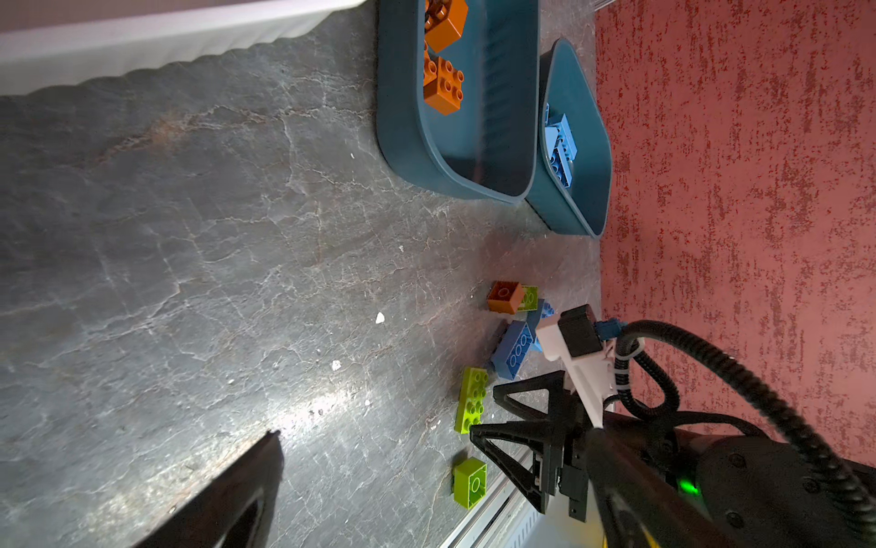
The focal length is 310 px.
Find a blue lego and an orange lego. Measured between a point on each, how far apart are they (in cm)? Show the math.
Blue lego: pixel (509, 355), depth ≈ 36.2 cm
Orange lego: pixel (442, 94), depth ≈ 27.3 cm
Gap in the image plane ≈ 25.1 cm
Depth gap = 36.2 - 27.3 = 8.9 cm
Straight-line distance = sqrt(gap in the image plane^2 + depth gap^2) = sqrt(25.1^2 + 8.9^2) = 26.6 cm
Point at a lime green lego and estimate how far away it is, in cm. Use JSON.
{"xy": [472, 391], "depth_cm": 33.1}
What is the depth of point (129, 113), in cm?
14.7
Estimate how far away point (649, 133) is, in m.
0.655
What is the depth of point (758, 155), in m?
0.554
